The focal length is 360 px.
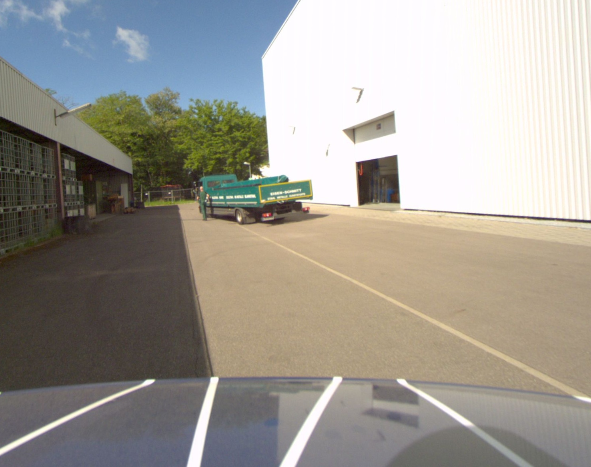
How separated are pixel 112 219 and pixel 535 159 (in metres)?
21.6

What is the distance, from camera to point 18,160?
10.1 meters

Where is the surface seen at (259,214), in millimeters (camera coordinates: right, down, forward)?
(-1833, -891, 16846)

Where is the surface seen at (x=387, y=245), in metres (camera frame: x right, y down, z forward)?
(2.15, 0.27, 10.04)

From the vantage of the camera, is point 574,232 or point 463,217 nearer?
point 574,232

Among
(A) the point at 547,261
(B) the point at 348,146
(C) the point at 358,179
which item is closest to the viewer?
(A) the point at 547,261

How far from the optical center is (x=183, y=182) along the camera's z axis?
207 ft

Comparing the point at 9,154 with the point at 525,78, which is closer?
the point at 9,154

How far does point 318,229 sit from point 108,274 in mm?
8292

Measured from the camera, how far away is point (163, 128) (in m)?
56.7

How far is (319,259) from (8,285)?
6611 mm

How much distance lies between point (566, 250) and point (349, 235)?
5.05 m

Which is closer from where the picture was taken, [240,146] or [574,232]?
[574,232]

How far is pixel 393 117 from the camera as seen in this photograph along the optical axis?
703 inches

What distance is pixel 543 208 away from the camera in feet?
36.7

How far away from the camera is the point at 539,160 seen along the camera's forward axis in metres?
11.1

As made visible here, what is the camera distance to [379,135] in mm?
19091

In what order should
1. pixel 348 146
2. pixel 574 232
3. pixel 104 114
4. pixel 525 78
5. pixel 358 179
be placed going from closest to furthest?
pixel 574 232 → pixel 525 78 → pixel 348 146 → pixel 358 179 → pixel 104 114

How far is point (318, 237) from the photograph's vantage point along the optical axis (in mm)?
12064

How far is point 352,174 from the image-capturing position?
21.5m

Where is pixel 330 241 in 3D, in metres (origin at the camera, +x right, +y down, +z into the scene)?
(0.85, 0.21, 11.20)

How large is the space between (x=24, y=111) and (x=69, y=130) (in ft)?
16.1

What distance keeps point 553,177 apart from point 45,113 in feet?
52.4
